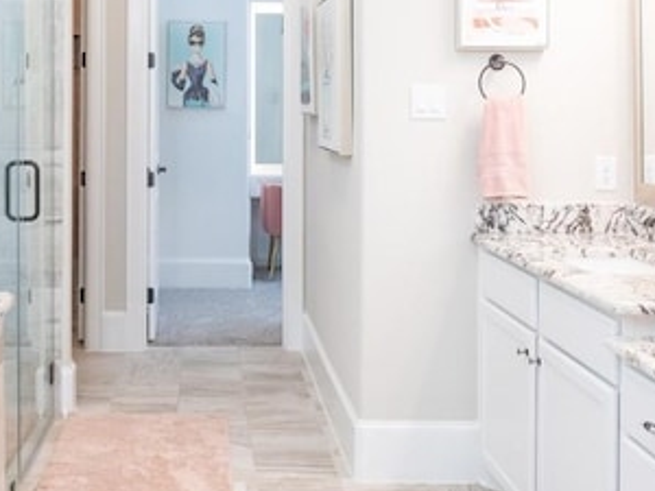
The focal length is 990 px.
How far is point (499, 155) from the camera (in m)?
3.152
